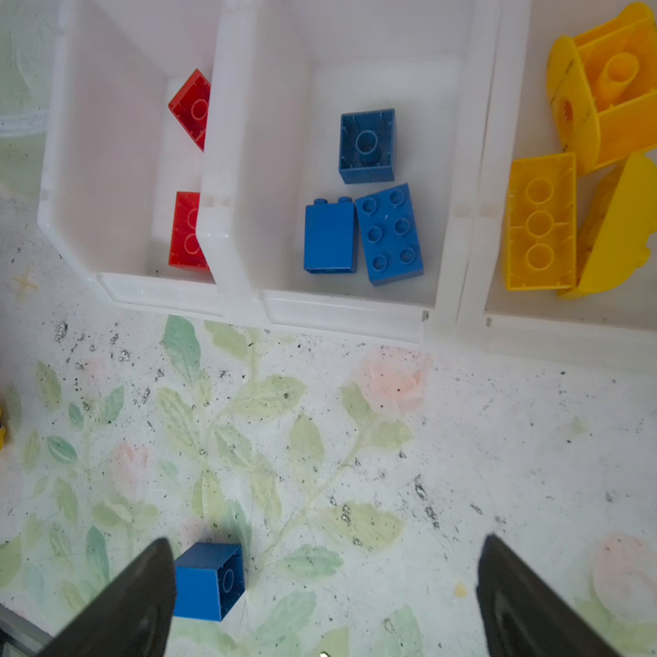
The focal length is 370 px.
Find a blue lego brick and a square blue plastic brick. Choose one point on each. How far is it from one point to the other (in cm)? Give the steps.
Blue lego brick: at (366, 128), depth: about 22.2 cm
Square blue plastic brick: at (209, 566), depth: about 24.0 cm
Difference across the image: about 27.6 cm
Depth difference = 24.0 - 22.2 = 1.8 cm
Distance = sqrt(difference across the image^2 + depth difference^2) = sqrt(27.6^2 + 1.8^2) = 27.7 cm
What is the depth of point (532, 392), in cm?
21.3
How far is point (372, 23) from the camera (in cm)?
20.7
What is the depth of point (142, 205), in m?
0.276
